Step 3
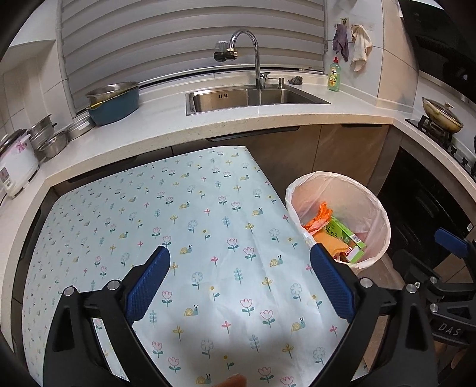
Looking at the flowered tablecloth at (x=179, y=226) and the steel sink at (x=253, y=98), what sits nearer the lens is the flowered tablecloth.
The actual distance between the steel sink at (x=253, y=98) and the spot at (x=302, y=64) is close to 49.4 cm.
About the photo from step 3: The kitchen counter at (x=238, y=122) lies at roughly 48.4 cm from the camera.
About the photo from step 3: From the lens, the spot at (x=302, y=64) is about 95.0 cm away.
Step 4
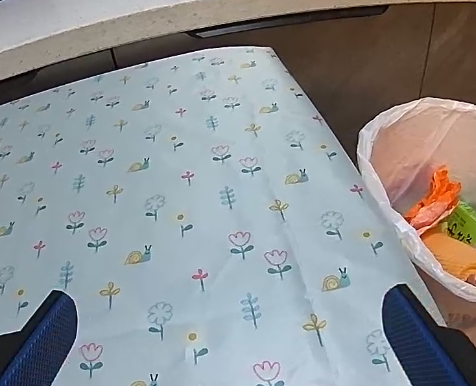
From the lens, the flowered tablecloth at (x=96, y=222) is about 30.5 cm away.
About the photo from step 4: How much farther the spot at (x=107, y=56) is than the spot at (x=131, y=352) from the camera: 26.9 cm.
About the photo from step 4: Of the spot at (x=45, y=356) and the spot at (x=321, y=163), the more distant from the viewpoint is the spot at (x=321, y=163).
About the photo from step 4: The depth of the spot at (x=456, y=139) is 41.7 cm.
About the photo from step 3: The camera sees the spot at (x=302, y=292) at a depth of 20.7 cm.
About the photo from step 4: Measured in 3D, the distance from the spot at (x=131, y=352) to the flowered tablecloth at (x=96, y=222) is 11.7 cm.
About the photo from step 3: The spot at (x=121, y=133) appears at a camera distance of 50.1 cm.
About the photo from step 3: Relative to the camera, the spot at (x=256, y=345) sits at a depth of 16.1 cm.
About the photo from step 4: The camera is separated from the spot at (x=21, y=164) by 37.0 cm.
